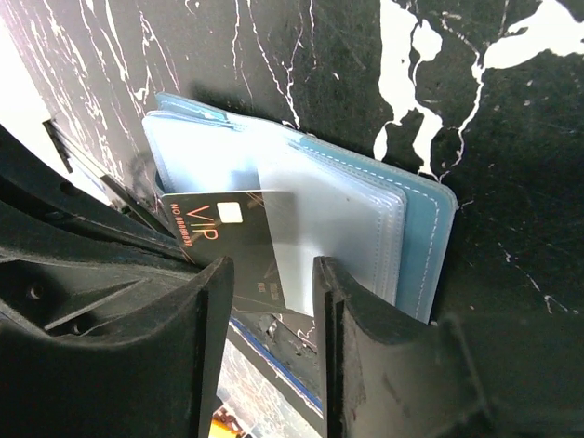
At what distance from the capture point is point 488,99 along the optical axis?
8.2 cm

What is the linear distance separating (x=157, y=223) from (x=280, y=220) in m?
0.267

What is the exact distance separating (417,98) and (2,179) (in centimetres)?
15.0

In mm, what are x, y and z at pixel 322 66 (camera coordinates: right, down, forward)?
(9, -47, 114)

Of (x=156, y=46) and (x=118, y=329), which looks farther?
(x=156, y=46)

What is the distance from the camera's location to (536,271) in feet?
0.308

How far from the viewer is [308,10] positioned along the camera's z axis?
10.7 centimetres

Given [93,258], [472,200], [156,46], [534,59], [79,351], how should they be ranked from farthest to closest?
[156,46], [93,258], [472,200], [534,59], [79,351]

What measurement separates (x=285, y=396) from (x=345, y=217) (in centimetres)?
26.0

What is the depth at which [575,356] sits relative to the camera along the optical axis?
32mm

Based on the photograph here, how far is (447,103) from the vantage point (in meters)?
0.090

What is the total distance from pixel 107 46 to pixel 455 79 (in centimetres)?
23.4

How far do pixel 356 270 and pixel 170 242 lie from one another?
8.8cm

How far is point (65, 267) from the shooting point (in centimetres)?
15.3

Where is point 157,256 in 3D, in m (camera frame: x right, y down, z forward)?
(-0.060, 0.017, 0.163)

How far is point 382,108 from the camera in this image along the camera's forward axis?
10.5cm

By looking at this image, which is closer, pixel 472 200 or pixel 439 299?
pixel 472 200

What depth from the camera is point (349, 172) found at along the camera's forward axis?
117 mm

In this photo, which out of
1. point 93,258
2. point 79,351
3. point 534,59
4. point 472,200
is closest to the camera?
point 79,351

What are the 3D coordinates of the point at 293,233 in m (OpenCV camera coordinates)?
(0.001, 0.006, 0.148)

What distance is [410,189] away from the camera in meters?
0.104

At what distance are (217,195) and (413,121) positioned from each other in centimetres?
7.7
